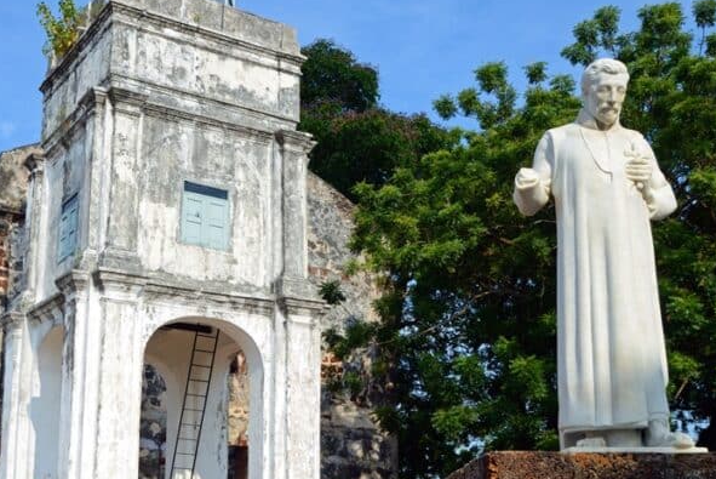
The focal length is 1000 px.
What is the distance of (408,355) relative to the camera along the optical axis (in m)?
15.2

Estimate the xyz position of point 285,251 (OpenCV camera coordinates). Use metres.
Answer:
(-0.91, 0.15, 12.47)

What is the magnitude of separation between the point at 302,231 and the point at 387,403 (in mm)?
4775

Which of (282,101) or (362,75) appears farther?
(362,75)

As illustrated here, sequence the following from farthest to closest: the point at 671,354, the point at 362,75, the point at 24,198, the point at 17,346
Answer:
the point at 362,75 > the point at 24,198 > the point at 17,346 > the point at 671,354

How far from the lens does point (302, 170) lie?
1297 cm

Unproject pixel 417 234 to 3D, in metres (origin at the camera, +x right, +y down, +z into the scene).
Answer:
(0.78, -0.06, 13.27)

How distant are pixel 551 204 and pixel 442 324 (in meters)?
2.39

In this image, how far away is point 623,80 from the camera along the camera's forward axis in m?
4.91

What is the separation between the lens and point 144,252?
37.8 feet

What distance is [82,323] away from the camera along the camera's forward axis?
1080 centimetres

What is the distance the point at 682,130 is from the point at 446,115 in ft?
13.1

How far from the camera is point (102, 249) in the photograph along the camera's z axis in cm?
1117

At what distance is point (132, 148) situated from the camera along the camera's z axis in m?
11.7

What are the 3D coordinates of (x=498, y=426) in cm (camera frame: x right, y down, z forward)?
(170, 226, 1202)

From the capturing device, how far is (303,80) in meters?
28.3

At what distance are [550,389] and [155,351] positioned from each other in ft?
17.7

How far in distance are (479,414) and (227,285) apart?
3441 millimetres

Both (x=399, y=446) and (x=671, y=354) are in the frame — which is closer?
(x=671, y=354)

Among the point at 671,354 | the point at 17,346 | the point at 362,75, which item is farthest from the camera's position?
the point at 362,75

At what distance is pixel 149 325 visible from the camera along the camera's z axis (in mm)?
11296

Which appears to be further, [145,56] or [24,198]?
[24,198]

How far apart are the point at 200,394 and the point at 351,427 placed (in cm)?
371
